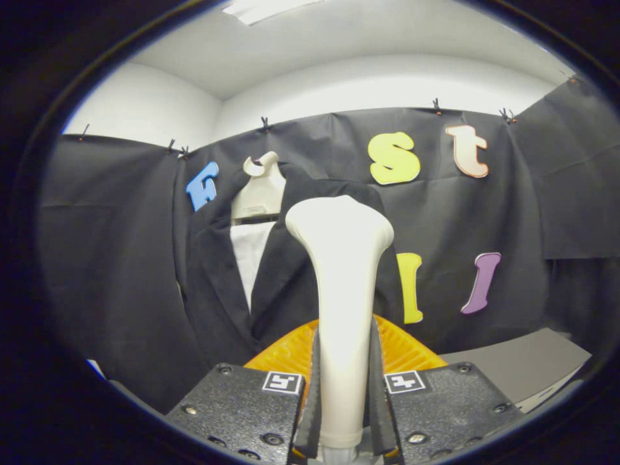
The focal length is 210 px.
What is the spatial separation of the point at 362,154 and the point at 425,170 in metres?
0.26

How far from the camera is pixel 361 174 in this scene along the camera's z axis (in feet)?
2.41

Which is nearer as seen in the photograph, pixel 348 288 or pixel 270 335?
pixel 348 288

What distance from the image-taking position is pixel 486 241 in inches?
22.29

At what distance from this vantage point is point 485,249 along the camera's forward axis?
0.57m

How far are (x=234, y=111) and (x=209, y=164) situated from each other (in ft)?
2.23

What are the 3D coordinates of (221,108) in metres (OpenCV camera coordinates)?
(-0.810, -1.159, 1.304)

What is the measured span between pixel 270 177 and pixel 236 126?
3.731 ft

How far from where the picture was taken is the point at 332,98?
0.88 m

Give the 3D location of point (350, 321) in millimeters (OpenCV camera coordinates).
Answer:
(21, 57, 105)

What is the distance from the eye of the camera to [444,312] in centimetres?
61.7

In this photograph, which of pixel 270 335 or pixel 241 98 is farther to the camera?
pixel 241 98

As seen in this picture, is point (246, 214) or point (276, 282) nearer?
point (276, 282)

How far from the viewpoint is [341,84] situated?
879 mm

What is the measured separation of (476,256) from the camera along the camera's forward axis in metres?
0.58

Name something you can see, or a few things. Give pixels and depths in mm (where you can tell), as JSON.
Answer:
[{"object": "dark jacket", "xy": [220, 284], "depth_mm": 323}, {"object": "pale hanger", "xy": [260, 187]}, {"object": "white garment steamer", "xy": [343, 284], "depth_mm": 117}]

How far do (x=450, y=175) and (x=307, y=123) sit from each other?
0.69 meters

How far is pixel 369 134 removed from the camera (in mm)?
745
